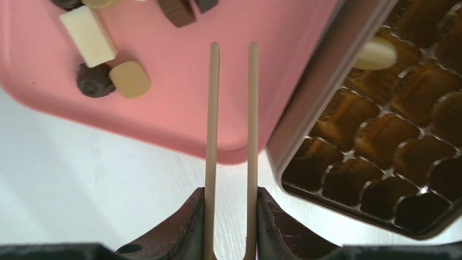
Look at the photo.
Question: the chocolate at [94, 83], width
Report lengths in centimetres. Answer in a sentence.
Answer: The real-world width of the chocolate at [94, 83] is close to 2.3 centimetres.

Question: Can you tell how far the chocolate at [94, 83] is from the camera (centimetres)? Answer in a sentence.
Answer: From where the picture was taken, the chocolate at [94, 83] is about 20.9 centimetres away.

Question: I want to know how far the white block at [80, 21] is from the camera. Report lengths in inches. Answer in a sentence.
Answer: The distance between the lens and the white block at [80, 21] is 7.4 inches.

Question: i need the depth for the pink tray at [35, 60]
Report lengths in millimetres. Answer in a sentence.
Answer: The estimated depth of the pink tray at [35, 60] from the camera is 212 millimetres.

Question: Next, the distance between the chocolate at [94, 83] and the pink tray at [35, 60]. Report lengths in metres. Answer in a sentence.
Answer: The vector from the chocolate at [94, 83] to the pink tray at [35, 60] has a length of 0.051 metres.

